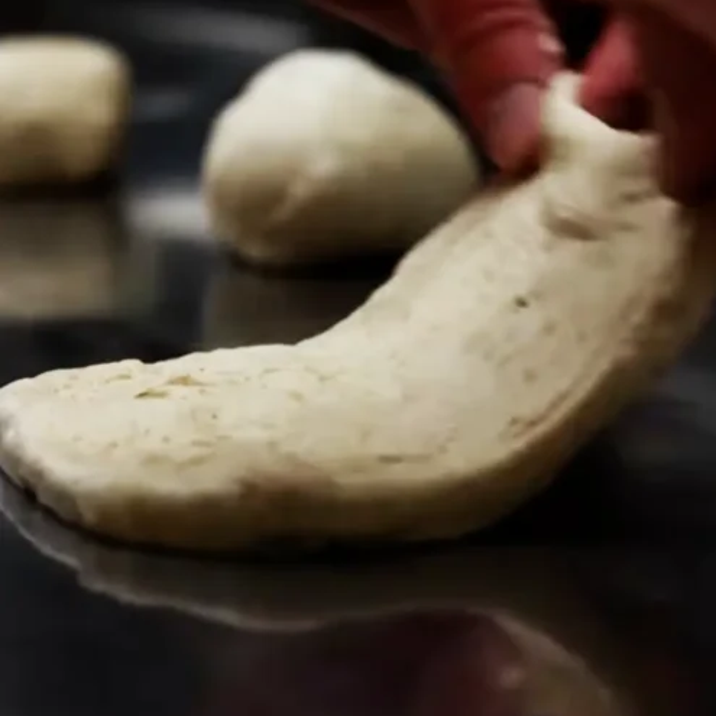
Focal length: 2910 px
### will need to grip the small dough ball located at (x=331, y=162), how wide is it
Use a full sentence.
A gripper closing on the small dough ball located at (x=331, y=162) needs an opening of about 7.2 centimetres.

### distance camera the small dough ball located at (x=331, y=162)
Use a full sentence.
Relative to the camera, the small dough ball located at (x=331, y=162) sits at a depth of 77.2 centimetres.

